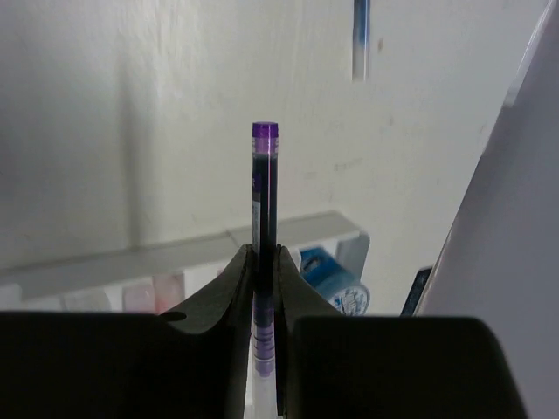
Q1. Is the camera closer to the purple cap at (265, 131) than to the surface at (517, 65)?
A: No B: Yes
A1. B

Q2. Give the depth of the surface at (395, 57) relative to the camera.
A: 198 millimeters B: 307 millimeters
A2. B

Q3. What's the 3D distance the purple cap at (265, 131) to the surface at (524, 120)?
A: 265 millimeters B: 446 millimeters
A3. B

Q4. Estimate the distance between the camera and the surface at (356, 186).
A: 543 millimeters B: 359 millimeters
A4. B

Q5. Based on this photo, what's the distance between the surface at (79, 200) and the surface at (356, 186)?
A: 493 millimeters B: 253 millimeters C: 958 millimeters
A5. B

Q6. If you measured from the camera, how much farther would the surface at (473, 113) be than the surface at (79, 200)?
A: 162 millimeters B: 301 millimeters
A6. A

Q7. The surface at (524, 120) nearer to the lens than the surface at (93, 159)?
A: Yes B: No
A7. B

